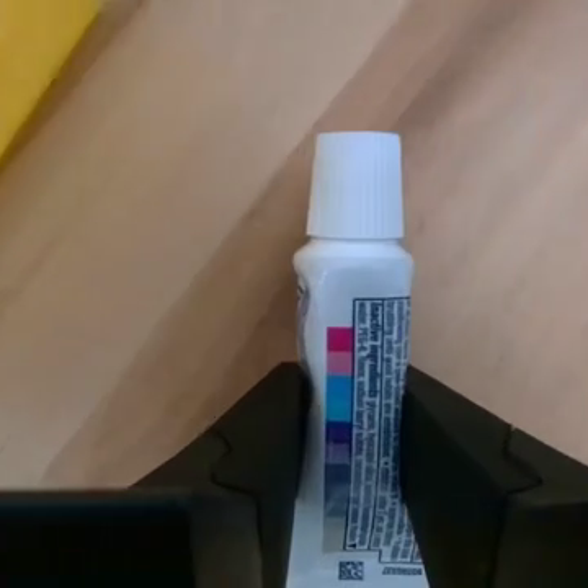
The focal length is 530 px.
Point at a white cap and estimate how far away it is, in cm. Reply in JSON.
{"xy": [355, 178], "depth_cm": 8.5}
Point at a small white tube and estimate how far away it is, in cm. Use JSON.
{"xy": [356, 376], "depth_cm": 8.7}
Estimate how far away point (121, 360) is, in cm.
10.5
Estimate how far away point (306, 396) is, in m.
0.09
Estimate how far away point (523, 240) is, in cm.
11.1
